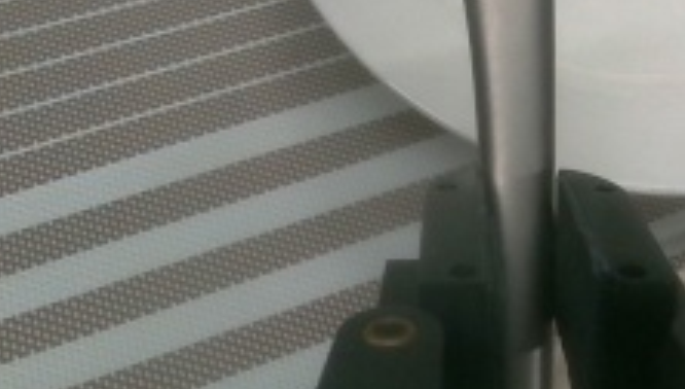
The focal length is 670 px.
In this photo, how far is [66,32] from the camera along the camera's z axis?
0.22 metres

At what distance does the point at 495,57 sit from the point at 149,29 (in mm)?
147

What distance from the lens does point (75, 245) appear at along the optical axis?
0.640 ft

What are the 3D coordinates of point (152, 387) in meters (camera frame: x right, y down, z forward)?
(-0.047, 0.049, 0.182)

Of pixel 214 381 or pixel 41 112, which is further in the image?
pixel 41 112

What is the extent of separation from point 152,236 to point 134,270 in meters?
0.01

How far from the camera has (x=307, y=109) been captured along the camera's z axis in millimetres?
201

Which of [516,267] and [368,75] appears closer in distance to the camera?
[516,267]

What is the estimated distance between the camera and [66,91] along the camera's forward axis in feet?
0.69

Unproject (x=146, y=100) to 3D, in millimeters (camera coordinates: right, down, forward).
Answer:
(-56, -27, 207)

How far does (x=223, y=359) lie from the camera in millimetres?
182

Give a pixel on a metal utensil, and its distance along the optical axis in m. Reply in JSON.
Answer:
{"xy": [495, 47], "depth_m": 0.092}

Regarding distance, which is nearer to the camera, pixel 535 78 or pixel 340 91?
pixel 535 78

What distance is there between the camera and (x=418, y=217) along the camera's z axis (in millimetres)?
188

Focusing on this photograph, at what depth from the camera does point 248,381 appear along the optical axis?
0.589ft

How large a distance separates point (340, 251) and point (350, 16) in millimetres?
63

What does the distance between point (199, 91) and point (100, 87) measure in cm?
2.8

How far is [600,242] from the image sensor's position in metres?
0.08
